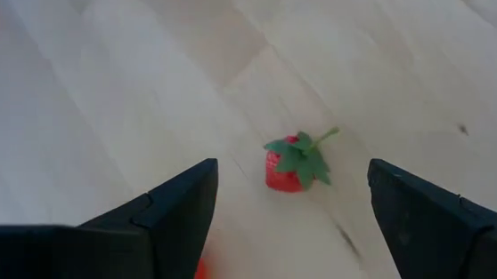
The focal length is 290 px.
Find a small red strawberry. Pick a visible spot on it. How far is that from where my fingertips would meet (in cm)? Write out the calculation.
Where the fingertips would meet: at (295, 172), depth ~ 11.0 cm
Small red strawberry: at (297, 166), depth ~ 15.9 cm
Ahead = object depth - fingertip depth = 15.9 - 11.0 = 4.9 cm
Right of the fingertips ~ 0.5 cm
Down from the fingertips ~ 0.6 cm
Straight-line distance = sqrt(ahead**2 + right**2 + down**2) = sqrt(4.9**2 + 0.5**2 + 0.6**2) = 5.0 cm
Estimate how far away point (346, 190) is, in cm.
17.3
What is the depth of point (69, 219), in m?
0.22
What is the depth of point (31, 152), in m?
0.24
